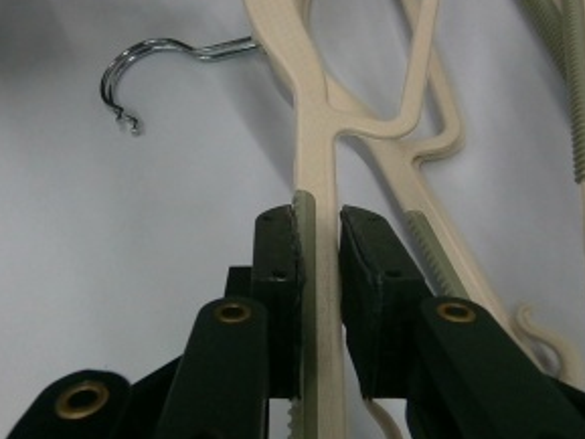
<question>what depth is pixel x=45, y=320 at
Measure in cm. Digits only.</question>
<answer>17</answer>
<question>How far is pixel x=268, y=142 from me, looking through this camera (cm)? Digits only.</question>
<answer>19</answer>
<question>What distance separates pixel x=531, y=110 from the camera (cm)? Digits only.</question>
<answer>18</answer>
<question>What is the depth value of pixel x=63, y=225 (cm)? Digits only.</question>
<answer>18</answer>
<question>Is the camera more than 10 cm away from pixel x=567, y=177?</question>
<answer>Yes.</answer>
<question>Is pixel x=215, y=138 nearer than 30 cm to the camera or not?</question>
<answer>Yes.</answer>
